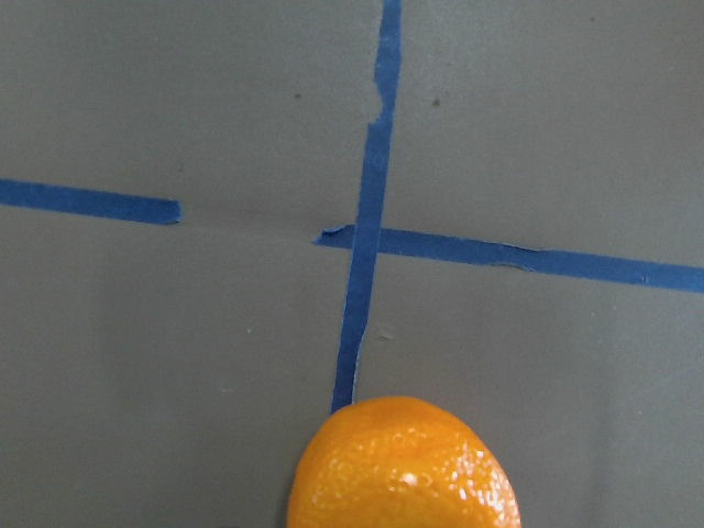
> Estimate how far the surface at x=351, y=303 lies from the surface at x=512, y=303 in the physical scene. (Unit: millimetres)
64 millimetres
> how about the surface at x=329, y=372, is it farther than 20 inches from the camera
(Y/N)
N.
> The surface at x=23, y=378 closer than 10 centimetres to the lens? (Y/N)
N.
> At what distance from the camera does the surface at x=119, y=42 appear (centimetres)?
The camera is 19.7 centimetres from the surface at x=119, y=42.
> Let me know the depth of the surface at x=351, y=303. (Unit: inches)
About 7.8 inches from the camera.
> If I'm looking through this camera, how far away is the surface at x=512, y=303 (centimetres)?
The depth is 20.2 centimetres.
